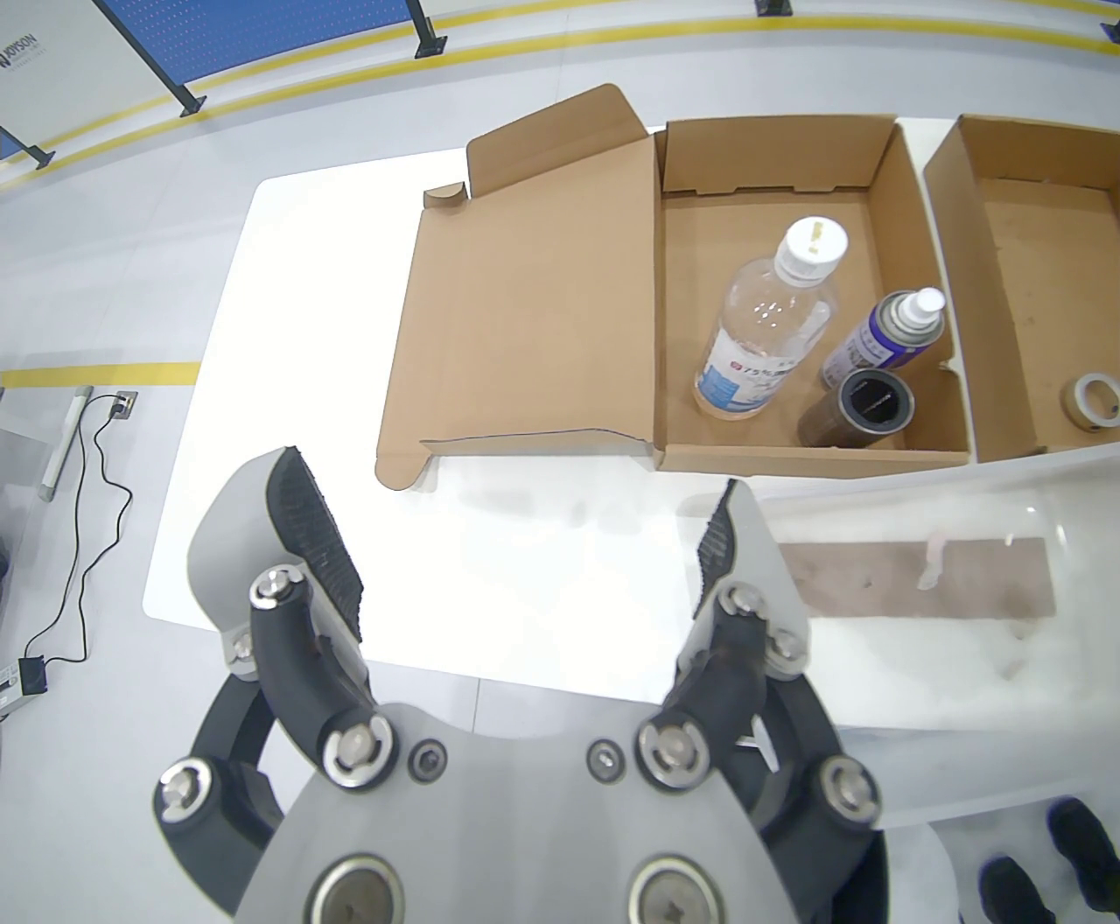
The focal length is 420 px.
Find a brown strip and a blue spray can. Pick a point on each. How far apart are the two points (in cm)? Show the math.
Brown strip: pixel (910, 578), depth ≈ 31.5 cm
Blue spray can: pixel (884, 337), depth ≈ 27.7 cm
Difference in the image plane ≈ 18.6 cm
Depth difference = 31.5 − 27.7 = 3.8 cm
Total distance = √(difference in the image plane² + depth difference²) = √(18.6² + 3.8²) = 19.0 cm
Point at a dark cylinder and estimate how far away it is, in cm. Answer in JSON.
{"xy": [862, 406], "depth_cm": 29.8}
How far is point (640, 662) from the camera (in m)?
0.341
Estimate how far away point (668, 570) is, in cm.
35.4
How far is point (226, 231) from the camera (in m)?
1.724
